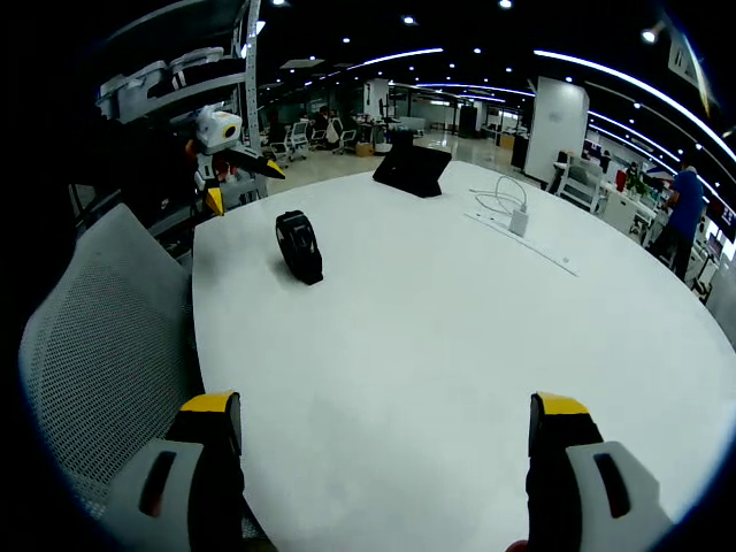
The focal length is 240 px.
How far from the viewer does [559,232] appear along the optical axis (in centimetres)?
51.2

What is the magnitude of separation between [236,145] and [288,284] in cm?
27.9

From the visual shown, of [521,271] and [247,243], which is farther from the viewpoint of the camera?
[247,243]

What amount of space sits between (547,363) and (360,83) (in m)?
7.010

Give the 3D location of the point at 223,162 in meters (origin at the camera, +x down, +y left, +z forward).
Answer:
(-0.218, 0.279, 0.339)

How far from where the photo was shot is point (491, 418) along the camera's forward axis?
191 millimetres

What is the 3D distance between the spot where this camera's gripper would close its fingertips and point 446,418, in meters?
0.113

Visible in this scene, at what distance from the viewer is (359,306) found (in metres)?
0.310

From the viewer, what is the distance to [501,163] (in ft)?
14.135

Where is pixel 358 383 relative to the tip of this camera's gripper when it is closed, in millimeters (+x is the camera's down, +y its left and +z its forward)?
(38, 23, 102)

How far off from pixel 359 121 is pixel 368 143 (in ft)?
2.173

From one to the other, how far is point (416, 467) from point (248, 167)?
0.484 meters

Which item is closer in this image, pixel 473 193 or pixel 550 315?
pixel 550 315

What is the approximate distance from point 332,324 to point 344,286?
7.1cm

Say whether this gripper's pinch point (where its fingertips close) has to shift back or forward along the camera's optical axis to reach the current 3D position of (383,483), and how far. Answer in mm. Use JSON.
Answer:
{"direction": "forward", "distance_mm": 24}

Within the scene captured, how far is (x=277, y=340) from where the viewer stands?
0.865 ft

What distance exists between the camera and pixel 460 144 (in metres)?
4.746

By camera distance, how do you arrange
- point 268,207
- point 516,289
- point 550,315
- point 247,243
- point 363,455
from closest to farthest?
point 363,455
point 550,315
point 516,289
point 247,243
point 268,207

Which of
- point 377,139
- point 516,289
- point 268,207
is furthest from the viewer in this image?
point 377,139

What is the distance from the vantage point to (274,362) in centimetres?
24.0

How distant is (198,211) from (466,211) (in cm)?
109.7

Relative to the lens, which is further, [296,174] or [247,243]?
[296,174]

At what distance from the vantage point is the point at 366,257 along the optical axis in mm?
398

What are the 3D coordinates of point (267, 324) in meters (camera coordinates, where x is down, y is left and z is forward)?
(0.053, 0.138, 0.282)

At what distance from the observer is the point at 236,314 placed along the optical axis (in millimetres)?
293

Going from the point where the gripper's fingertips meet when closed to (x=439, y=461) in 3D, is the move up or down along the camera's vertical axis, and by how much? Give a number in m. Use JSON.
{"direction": "down", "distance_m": 0.092}

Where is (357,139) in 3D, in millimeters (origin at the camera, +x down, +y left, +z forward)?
(-3070, 436, 4580)
